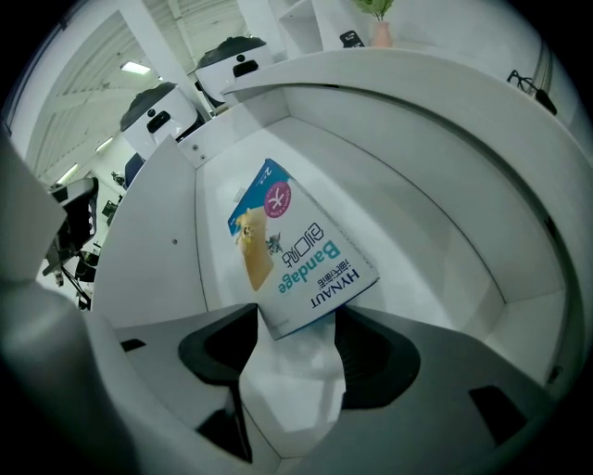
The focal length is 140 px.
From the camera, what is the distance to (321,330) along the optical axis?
10.2 centimetres

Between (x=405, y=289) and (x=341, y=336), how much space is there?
0.069m

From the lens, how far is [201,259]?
0.166 m

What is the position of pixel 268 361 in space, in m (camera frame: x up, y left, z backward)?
(-0.112, 0.024, -0.099)

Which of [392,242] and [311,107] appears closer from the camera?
[392,242]

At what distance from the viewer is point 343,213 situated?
0.142 metres

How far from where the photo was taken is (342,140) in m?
0.201

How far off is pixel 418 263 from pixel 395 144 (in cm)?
13.4

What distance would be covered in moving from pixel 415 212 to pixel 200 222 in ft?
0.953

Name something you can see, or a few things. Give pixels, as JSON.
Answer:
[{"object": "open white drawer", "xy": [435, 233]}, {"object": "small blue-and-white bandage box", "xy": [296, 255]}]

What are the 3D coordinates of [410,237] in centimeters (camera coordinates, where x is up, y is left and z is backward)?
(-0.1, -11.1, -11.3)

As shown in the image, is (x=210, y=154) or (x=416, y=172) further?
(x=210, y=154)

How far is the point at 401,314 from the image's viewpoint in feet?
0.292

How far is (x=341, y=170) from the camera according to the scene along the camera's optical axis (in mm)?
171

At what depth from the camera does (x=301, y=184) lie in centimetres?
17.6

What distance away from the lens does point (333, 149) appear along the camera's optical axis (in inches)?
7.63

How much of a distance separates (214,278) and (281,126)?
339mm

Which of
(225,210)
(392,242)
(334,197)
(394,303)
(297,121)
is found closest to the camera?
(394,303)
